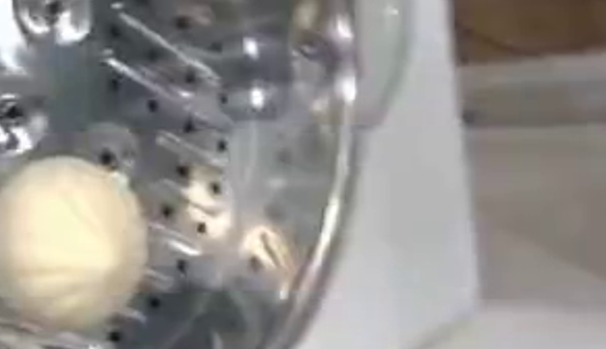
Q: how far is the bun seen at (61, 242) from the surface at (399, 235) in real life
1: 49.1cm
2: 27.7cm
A: 1
Q: Distance, the surface at (470, 337) to the surface at (88, 131)?
1: 54.9cm
2: 30.3cm
A: 1
Q: Which of these two is further from the camera: the surface at (88, 131), the bun seen at (61, 242)?
1: the bun seen at (61, 242)
2: the surface at (88, 131)
A: 2
Q: the depth at the surface at (376, 285)?
1: 68.6cm
2: 16.8cm
3: 34.0cm
4: 138.5cm
A: 1
